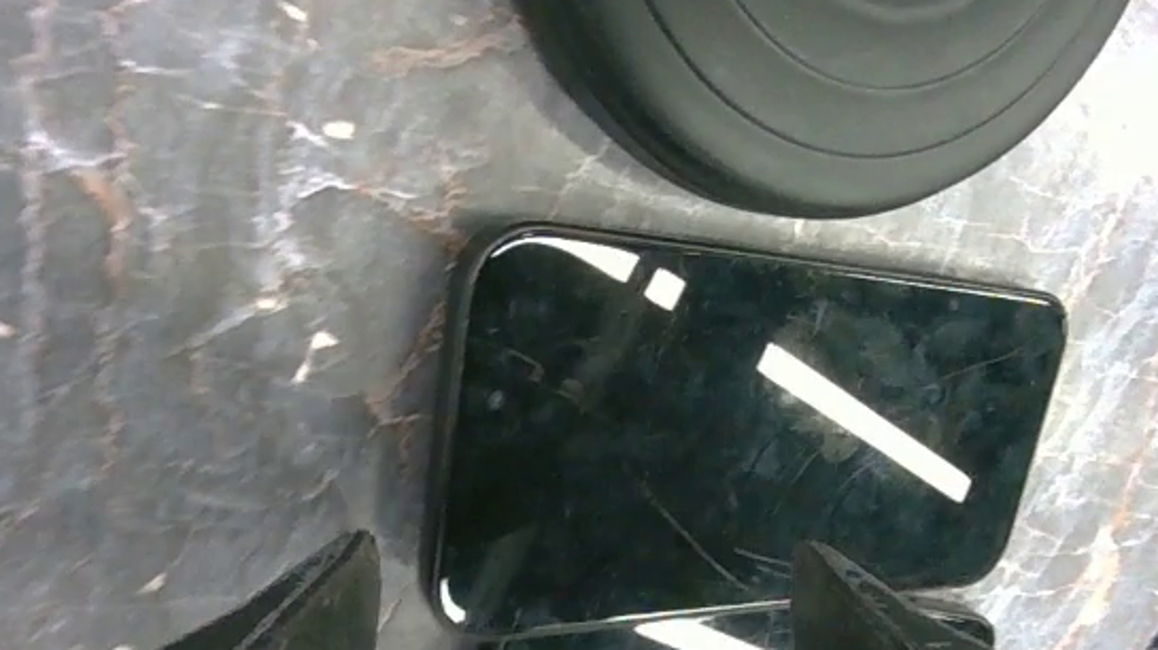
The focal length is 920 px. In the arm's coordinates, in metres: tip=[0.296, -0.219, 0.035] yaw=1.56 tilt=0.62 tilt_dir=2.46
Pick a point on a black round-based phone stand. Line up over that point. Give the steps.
Black round-based phone stand: pixel (814, 73)
Where the gripper would land: (556, 525)
Offset right in the picture: about 0.042 m
Offset up in the picture: about 0.072 m
Picture right, in the arm's axes = (cos(yaw), sin(yaw)) = (cos(1.56), sin(1.56)) = (0.011, 1.000)
Picture up, in the arm's axes = (-sin(yaw), cos(yaw)) = (-1.000, 0.011)
Move = offset right * picture right + offset up * picture up = 0.042 * (0.011, 1.000) + 0.072 * (-1.000, 0.011) = (-0.072, 0.043) m
Target = tip + move = (0.296, -0.219) + (-0.072, 0.043) = (0.224, -0.176) m
Distance to move = sqrt((-0.072)^2 + 0.043^2) = 0.084 m
Lined up to begin with (within 0.02 m)? 0.084 >= 0.02, so no
